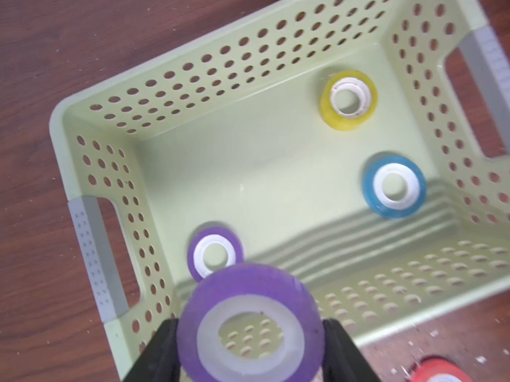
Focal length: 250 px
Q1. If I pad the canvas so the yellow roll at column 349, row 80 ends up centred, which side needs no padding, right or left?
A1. Left.

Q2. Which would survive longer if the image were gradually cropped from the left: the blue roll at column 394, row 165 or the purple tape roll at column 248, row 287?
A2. The blue roll.

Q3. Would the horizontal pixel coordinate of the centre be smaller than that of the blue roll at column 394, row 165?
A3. Yes.

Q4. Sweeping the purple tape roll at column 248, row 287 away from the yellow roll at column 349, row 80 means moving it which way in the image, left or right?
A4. Left.

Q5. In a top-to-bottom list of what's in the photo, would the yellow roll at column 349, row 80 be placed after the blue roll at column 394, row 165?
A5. No.

